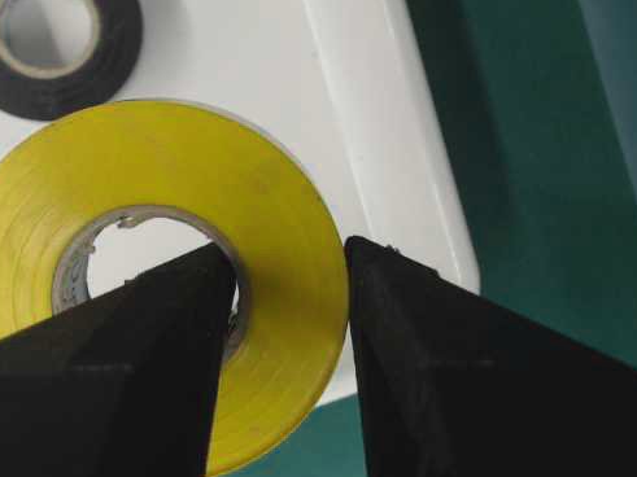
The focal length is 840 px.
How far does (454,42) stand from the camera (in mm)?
338

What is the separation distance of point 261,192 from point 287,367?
30 mm

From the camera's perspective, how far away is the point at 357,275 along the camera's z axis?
13.8 cm

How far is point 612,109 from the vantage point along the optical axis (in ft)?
1.16

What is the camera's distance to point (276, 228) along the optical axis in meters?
0.14

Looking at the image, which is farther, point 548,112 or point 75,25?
point 548,112

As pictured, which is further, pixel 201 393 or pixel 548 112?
pixel 548 112

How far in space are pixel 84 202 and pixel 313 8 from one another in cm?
21.1

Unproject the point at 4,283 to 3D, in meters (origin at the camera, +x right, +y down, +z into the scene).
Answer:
(-0.052, 0.007, 0.137)

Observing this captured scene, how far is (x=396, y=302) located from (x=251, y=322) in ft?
0.12

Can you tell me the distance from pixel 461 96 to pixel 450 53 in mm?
18

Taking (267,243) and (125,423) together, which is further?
(267,243)

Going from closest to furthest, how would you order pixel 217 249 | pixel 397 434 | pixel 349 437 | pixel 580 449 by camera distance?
pixel 580 449 < pixel 397 434 < pixel 217 249 < pixel 349 437

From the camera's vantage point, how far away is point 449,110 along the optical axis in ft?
1.12

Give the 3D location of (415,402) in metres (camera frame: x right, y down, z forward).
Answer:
(0.011, 0.019, 0.098)

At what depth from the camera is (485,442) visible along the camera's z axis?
79 millimetres

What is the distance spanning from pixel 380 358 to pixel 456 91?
0.24m

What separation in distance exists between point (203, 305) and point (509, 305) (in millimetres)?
245

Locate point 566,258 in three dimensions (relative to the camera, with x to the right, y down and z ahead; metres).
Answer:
(0.104, 0.008, 0.356)

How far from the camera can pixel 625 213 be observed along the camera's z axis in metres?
0.36

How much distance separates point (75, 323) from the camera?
105mm

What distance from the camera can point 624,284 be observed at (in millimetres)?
362

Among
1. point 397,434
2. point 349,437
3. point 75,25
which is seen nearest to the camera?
point 397,434
